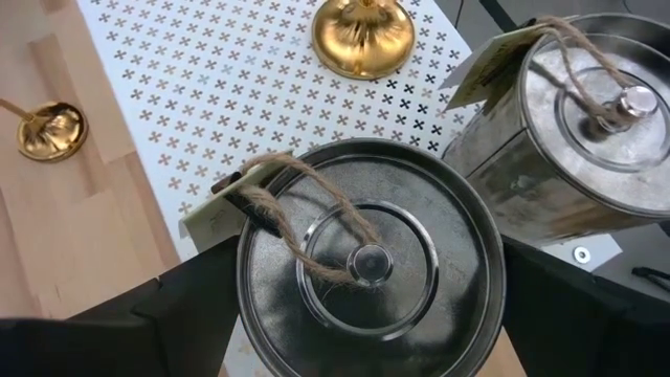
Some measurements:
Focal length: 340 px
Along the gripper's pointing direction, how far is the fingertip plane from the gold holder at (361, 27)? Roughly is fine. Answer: 5 inches.
